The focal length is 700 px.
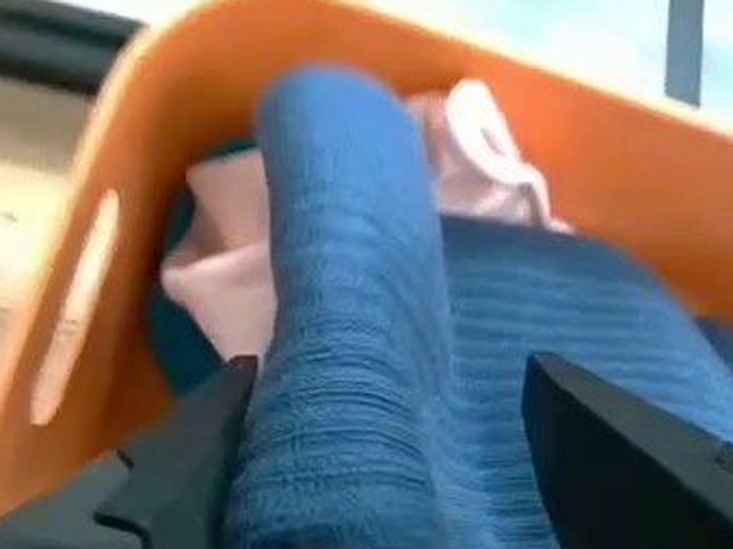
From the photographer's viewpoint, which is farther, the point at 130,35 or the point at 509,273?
the point at 130,35

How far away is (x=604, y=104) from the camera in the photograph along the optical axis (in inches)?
5.99

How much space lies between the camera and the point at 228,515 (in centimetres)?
8.0

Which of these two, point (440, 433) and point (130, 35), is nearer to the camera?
point (440, 433)

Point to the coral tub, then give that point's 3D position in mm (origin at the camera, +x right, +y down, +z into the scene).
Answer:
(76,282), at (-55, 1, 131)

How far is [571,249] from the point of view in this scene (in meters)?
0.148

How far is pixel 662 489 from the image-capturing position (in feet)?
0.234

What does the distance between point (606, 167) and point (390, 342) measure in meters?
0.095

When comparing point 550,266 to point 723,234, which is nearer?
point 550,266

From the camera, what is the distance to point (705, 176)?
6.59 inches

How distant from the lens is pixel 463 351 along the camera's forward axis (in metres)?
0.126

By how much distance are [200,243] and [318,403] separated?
3.20 inches

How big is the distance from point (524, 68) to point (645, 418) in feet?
0.291

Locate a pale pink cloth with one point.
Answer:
(485, 143)

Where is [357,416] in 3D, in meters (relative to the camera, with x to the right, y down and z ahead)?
(-0.001, 0.018, 0.089)

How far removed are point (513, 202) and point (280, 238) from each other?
0.061 metres

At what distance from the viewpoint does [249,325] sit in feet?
0.471

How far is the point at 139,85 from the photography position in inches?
5.23

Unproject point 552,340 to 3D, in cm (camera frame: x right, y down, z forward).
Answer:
(3.5, 1.3, 13.5)

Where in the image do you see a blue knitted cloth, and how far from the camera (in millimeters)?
(357, 240), 106 millimeters
